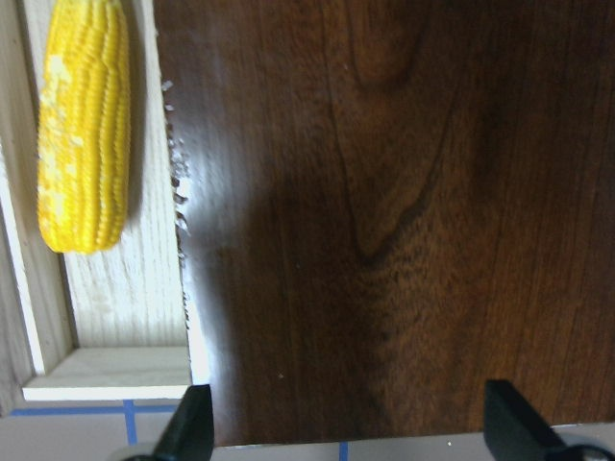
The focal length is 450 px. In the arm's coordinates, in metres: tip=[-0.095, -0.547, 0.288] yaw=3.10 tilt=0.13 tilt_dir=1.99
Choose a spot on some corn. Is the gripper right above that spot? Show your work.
Corn: at (84, 112)
Going straight down, the gripper lands at: (324, 301)
Error right in the image ≈ -0.131 m
Error up in the image ≈ 0.105 m
Image right, in the arm's axes = (cos(yaw), sin(yaw)) = (cos(3.10), sin(3.10)) = (-0.999, 0.042)
Image up, in the arm's axes = (-sin(yaw), cos(yaw)) = (-0.042, -0.999)
Move = error right × image right + error up × image up = -0.131 × (-0.999, 0.042) + 0.105 × (-0.042, -0.999) = (0.126, -0.110) m
Goal = tip + move = (-0.095, -0.547) + (0.126, -0.110) = (0.031, -0.657) m
Length of the move = √(0.126² + (-0.110)²) = 0.167 m
Lined up (within 0.02 m)? 0.167 ≥ 0.02, so no
